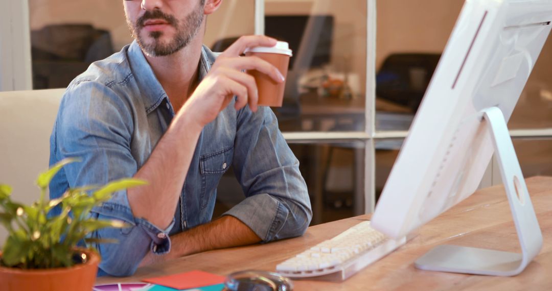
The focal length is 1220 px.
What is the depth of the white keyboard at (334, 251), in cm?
199.6
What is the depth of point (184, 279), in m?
1.928
